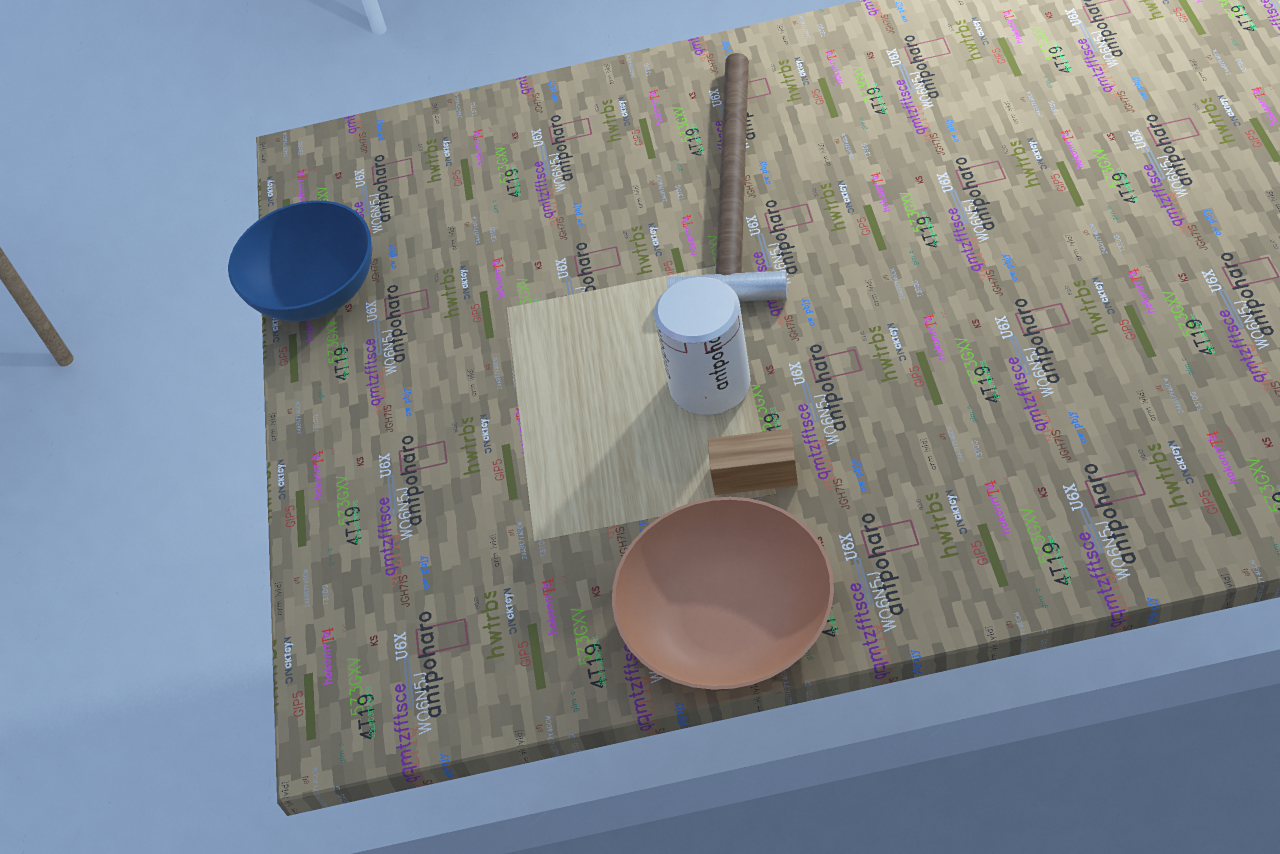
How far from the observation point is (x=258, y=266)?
5.334 feet

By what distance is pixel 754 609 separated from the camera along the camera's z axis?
133.2 cm

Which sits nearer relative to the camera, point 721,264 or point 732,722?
point 721,264

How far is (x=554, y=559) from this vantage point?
1395mm

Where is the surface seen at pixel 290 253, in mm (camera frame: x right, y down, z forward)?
(-352, -175, 1644)

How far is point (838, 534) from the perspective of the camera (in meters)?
1.368

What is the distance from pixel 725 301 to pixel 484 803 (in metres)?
1.040

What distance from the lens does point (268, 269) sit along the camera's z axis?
64.25 inches

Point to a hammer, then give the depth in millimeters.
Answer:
(734, 196), 1585 millimeters

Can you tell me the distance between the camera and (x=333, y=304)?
5.110ft

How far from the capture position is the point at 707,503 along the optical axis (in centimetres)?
135.7

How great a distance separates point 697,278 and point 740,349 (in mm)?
72

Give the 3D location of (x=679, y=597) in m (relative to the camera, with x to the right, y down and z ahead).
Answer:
(0.033, 0.141, 1.349)

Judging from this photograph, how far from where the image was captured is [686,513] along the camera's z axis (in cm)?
135.8

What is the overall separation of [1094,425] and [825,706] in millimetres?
898

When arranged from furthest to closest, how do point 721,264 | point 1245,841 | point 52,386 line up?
point 52,386
point 721,264
point 1245,841

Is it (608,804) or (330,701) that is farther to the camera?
(330,701)

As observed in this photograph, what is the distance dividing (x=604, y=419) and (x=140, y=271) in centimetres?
167.6

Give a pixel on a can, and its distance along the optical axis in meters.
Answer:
[703, 345], 1.379 meters
